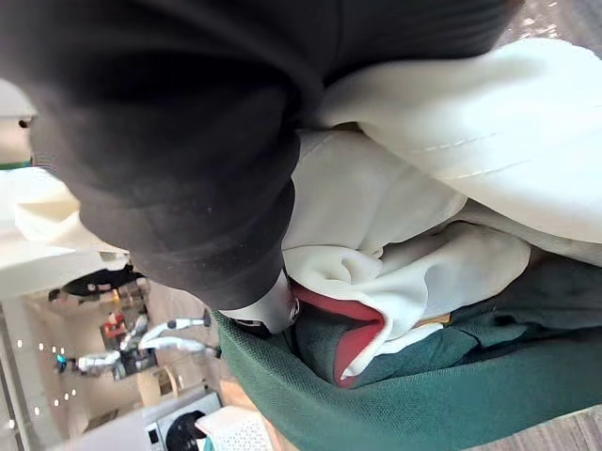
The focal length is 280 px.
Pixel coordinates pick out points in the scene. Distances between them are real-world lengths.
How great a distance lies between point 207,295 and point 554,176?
0.095 m

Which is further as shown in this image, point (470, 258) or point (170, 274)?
point (470, 258)

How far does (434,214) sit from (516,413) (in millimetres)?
87

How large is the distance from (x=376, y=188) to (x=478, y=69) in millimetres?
36

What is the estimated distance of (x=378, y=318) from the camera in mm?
100

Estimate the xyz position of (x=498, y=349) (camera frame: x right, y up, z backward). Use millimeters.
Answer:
(83, -46, -116)

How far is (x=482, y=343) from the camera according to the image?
0.117 m

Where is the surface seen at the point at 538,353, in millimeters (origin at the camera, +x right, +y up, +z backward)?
(97, -46, -112)

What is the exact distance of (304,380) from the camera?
92 mm

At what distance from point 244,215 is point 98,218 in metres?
0.030

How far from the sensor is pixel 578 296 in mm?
115

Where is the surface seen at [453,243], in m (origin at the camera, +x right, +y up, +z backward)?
(0.060, -0.003, -0.108)

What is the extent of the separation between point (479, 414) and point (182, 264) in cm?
12.0

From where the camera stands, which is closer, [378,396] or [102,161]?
[102,161]

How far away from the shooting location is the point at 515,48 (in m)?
0.064

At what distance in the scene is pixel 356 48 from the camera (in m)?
0.057

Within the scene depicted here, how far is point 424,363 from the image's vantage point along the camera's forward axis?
0.110m

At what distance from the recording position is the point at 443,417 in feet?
0.337

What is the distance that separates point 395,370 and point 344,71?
0.100 metres

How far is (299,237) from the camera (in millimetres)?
91

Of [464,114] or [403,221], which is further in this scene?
[403,221]
